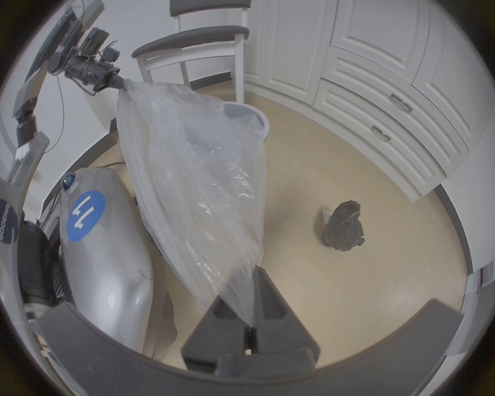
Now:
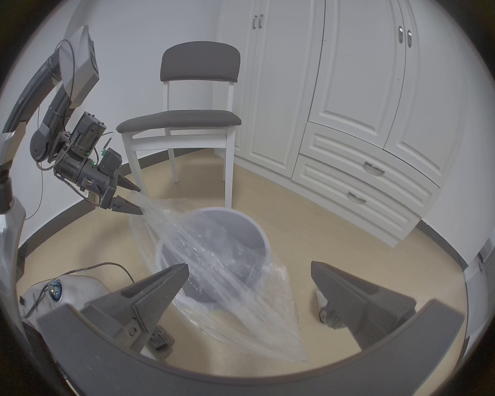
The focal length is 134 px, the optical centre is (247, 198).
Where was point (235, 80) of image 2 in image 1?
[248, 6]
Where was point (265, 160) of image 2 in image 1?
[286, 86]
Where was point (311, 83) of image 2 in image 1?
[331, 9]
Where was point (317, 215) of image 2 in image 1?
[336, 145]
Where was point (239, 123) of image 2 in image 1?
[246, 31]
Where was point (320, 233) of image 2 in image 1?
[337, 161]
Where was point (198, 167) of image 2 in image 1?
[215, 97]
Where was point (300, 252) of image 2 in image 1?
[312, 172]
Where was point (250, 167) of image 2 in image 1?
[270, 96]
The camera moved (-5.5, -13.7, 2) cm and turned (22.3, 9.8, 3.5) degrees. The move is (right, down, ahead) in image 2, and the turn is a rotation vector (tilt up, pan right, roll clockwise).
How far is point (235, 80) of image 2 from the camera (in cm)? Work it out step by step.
Match in image 1: (248, 6)
Lens distortion: too large to triangulate
Depth ≈ 52.2 cm
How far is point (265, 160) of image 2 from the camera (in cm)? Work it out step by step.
Match in image 1: (286, 86)
Lens distortion: too large to triangulate
Depth ≈ 90.1 cm
